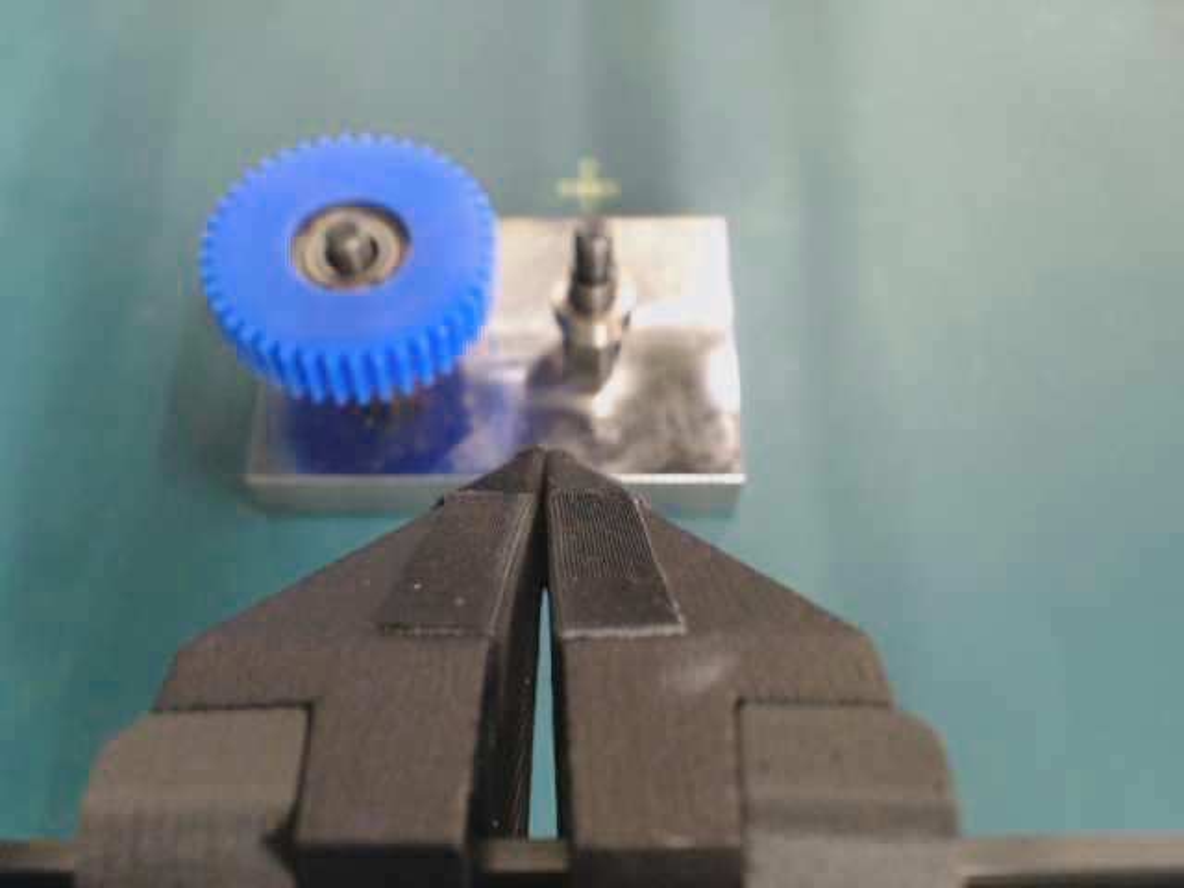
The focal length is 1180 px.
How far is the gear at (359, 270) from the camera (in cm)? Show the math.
Real size: about 8.1 cm
Endpoints: (202, 270), (493, 270)
Size in pixels = 493 - 202 = 291 px
Depth = focal length * real size / size in pixels = 1180 * 8.1 / 291 = 32.8 cm
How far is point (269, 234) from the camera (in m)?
0.336
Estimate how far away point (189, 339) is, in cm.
40.6
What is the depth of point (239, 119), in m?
0.455
